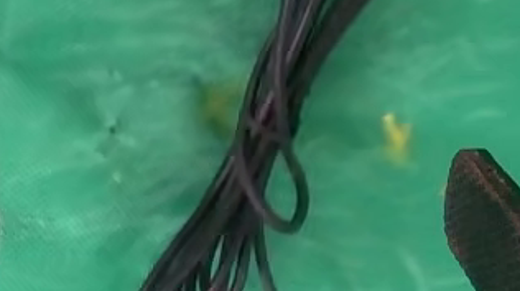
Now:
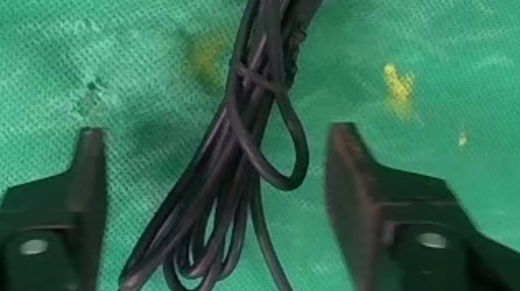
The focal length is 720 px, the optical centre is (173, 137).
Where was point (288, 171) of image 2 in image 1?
[289, 213]
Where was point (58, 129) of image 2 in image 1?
[81, 167]
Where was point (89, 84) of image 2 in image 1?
[110, 128]
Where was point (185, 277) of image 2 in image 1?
out of view
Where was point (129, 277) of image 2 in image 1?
out of view
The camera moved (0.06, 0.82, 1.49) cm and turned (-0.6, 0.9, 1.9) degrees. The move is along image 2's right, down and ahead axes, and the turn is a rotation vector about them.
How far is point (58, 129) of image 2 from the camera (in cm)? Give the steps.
Same point in image 1: (81, 167)
Lens distortion: small
Corrected for the turn = (81, 167) rotated by (0.6, -0.9, -1.9) degrees = (70, 163)
Parallax in y = 163 - 129 = 34 px
Pixels from centre = 163 - 137 = 26 px
Depth = (focal length * move down - pixels from centre * move ahead) / parallax = (720 * 0.82 - 26 * 1.49) / 34 = (590.4 - 38.74) / 34 = 551.66 / 34 = 16.2 cm
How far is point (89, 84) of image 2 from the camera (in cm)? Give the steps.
Same point in image 1: (110, 128)
Lens distortion: small
Corrected for the turn = (110, 128) rotated by (0.6, -0.9, -1.9) degrees = (98, 123)
Parallax in y = 123 - 84 = 39 px
Pixels from centre = 123 - 137 = -14 px
Depth = (focal length * move down - pixels from centre * move ahead) / parallax = (720 * 0.82 - (-14) * 1.49) / 39 = (590.4 - (-20.86)) / 39 = 611.26 / 39 = 15.7 cm
